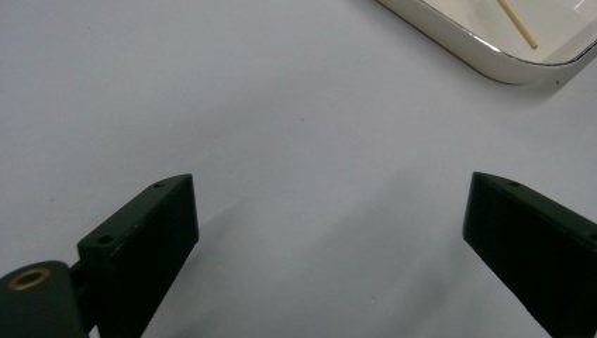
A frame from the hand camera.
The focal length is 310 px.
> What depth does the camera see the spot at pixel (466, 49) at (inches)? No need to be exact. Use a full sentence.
The camera sees the spot at pixel (466, 49) at a depth of 6 in.
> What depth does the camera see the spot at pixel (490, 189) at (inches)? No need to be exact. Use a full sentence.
The camera sees the spot at pixel (490, 189) at a depth of 3 in.
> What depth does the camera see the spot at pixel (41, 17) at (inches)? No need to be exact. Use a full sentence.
The camera sees the spot at pixel (41, 17) at a depth of 6 in.
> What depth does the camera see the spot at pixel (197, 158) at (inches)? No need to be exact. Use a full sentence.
The camera sees the spot at pixel (197, 158) at a depth of 5 in.
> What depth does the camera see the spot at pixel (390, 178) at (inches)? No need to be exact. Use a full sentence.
The camera sees the spot at pixel (390, 178) at a depth of 5 in.
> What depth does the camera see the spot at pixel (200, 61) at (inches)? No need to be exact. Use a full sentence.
The camera sees the spot at pixel (200, 61) at a depth of 6 in.
